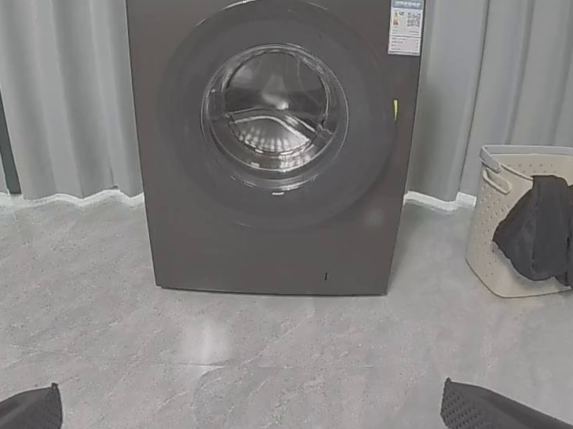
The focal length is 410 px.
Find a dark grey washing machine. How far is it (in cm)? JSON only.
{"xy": [271, 43], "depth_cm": 76.4}
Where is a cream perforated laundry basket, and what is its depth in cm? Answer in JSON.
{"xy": [507, 169], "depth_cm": 88.5}
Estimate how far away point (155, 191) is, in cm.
91.7
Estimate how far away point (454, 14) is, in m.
1.230
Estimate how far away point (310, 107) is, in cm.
84.7
